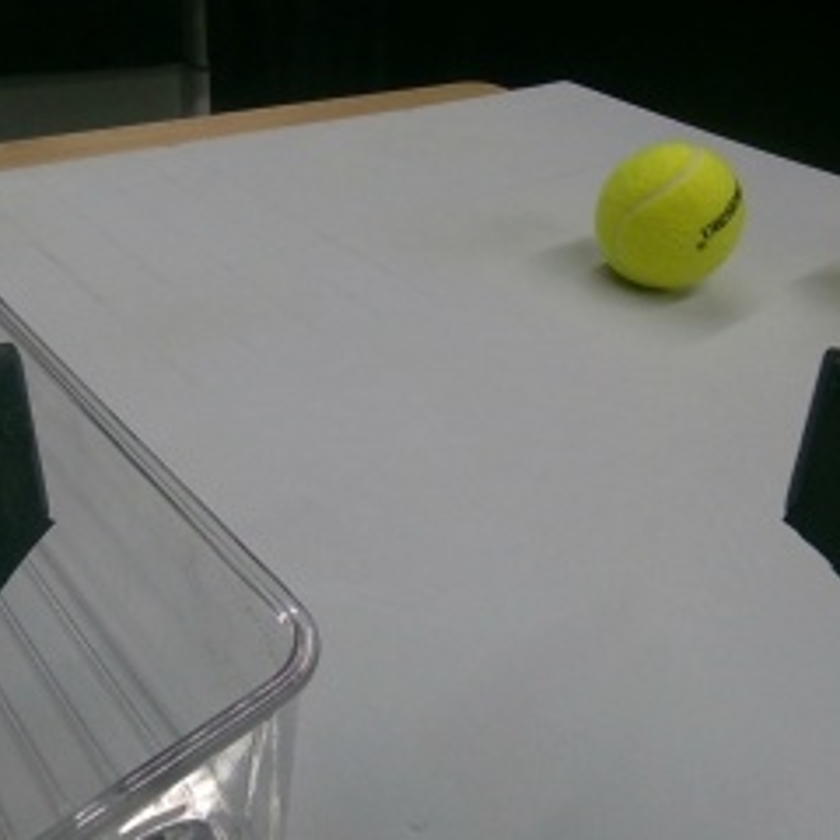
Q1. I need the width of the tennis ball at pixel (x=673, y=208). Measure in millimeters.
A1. I'd put it at 64 millimeters.

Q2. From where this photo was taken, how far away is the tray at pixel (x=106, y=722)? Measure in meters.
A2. The tray at pixel (x=106, y=722) sits about 0.165 meters away.

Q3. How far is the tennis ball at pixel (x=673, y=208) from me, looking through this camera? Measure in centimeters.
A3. Its depth is about 33.1 centimeters.

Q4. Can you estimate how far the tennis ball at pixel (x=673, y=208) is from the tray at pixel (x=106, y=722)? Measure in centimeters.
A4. roughly 29.7 centimeters

